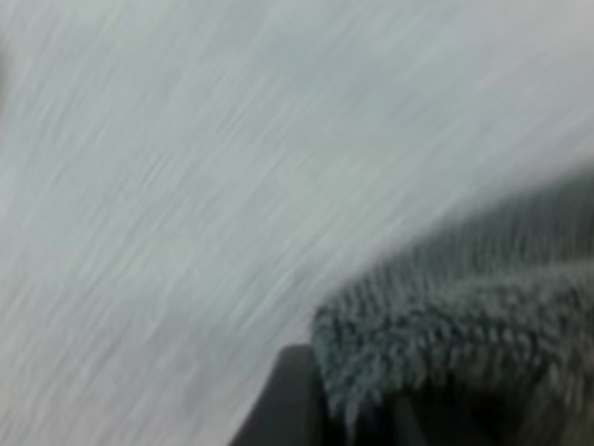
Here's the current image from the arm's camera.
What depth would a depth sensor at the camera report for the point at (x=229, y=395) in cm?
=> About 33.2 cm.
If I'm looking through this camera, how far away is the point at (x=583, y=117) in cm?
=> About 32.1 cm.
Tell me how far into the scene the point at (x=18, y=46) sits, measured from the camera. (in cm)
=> About 39.5 cm.
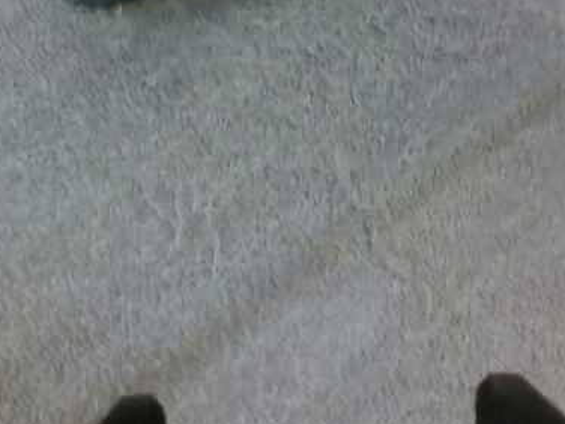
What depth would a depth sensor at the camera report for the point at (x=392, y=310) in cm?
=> About 30.7 cm.
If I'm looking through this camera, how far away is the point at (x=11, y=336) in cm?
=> About 28.6 cm.
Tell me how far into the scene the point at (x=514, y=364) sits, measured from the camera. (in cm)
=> About 31.0 cm.
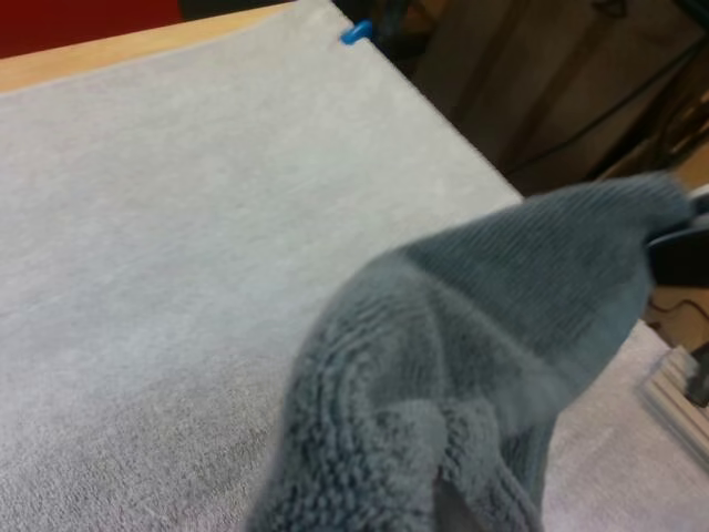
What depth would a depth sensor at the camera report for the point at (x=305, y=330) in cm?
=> About 46.5 cm.
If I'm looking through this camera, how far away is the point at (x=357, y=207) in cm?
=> About 53.4 cm.
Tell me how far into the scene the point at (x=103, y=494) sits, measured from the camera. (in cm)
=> About 37.1 cm.
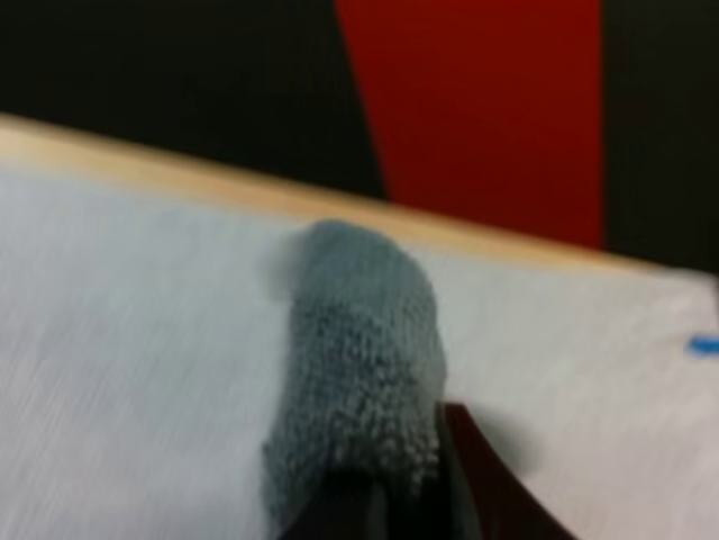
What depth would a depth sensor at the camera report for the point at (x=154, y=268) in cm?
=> About 48.4 cm.
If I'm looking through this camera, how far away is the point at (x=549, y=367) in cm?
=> About 49.0 cm.
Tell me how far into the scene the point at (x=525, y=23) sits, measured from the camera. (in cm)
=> About 70.2 cm.
